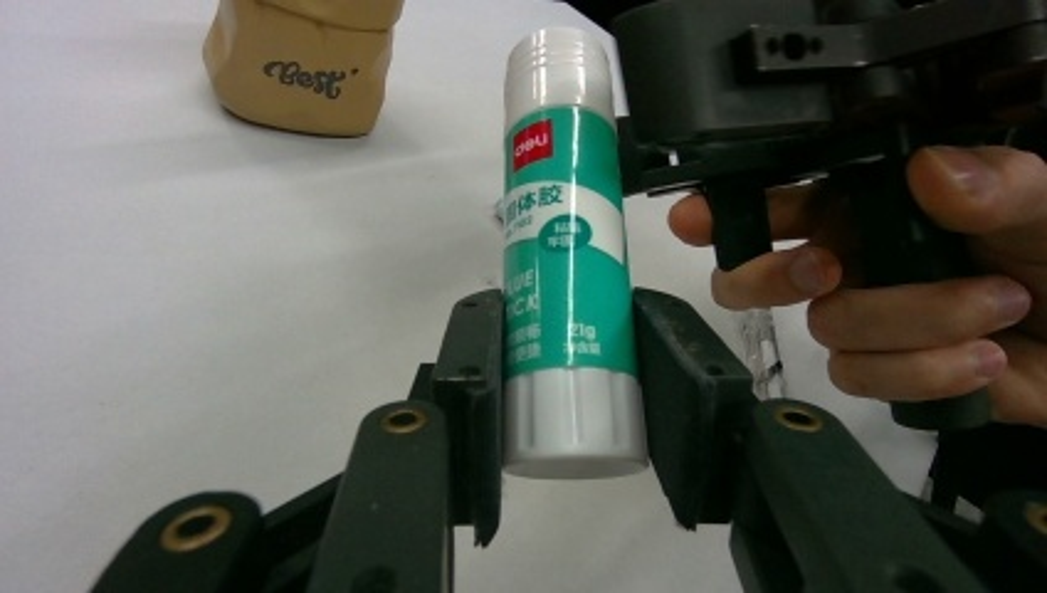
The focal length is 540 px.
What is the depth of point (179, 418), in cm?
15.3
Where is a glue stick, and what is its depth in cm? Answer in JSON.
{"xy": [564, 263], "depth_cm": 8.5}
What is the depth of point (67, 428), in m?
0.141
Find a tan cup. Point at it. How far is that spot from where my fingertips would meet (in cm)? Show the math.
Where the fingertips would meet: at (571, 327), depth ≈ 11.2 cm
Tan cup: at (304, 60), depth ≈ 23.3 cm
Ahead = object depth - fingertip depth = 23.3 - 11.2 = 12.1 cm
Right of the fingertips ≈ -10.5 cm
Down from the fingertips ≈ -10.9 cm
Distance = √(ahead² + right² + down²) = √(12.1² + (-10.5)² + (-10.9)²) = 19.4 cm
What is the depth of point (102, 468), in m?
0.137
